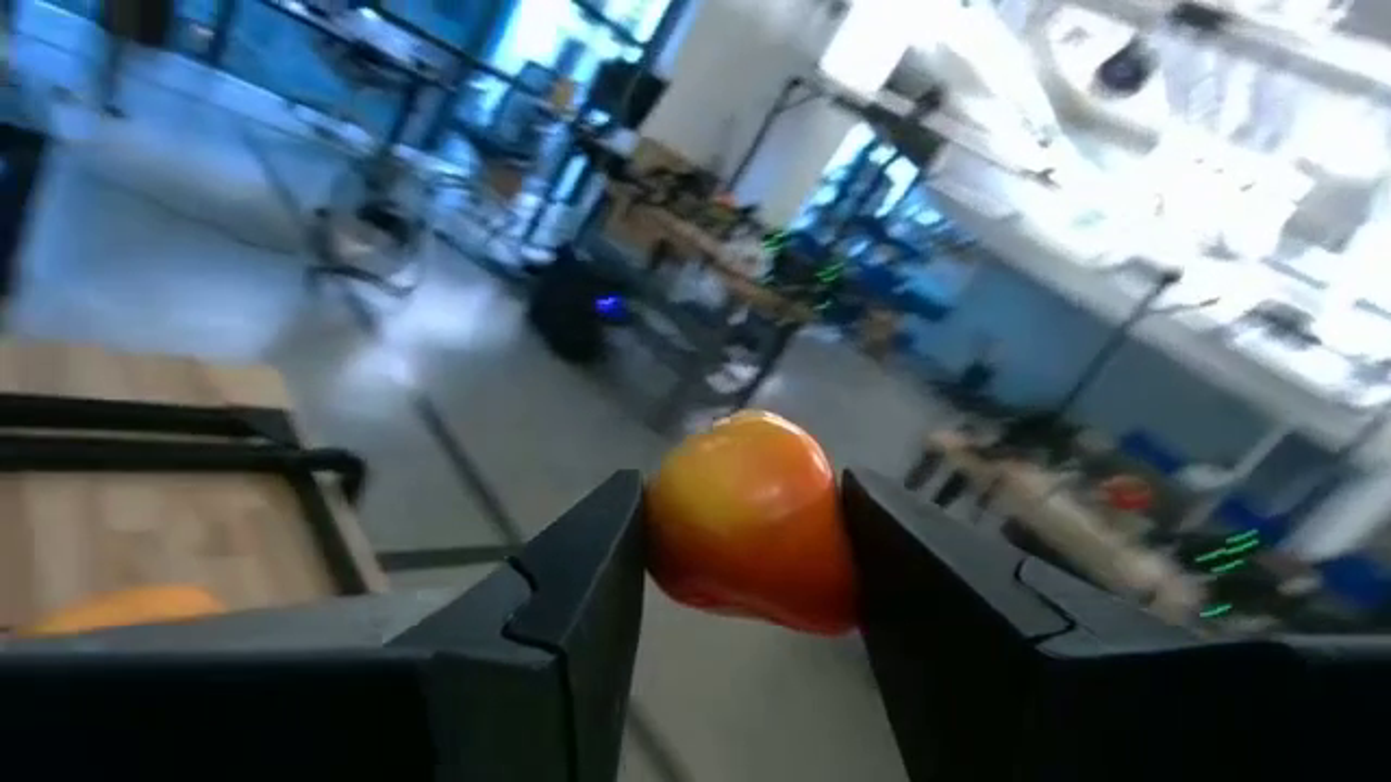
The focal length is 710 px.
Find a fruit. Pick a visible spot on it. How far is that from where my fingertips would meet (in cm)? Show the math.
Where the fingertips would meet: pixel (761, 508), depth ~ 10.9 cm
Fruit: pixel (746, 531), depth ~ 9.5 cm
Forward = object depth - fingertip depth = 9.5 - 10.9 = -1.4 cm
Right of the fingertips ~ -0.3 cm
Down from the fingertips ~ 0.1 cm
Distance = sqrt(forward**2 + right**2 + down**2) = sqrt((-1.4)**2 + (-0.3)**2 + 0.1**2) = 1.4 cm
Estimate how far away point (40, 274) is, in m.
2.081
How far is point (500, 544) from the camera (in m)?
2.129
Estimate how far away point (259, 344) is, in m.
2.352
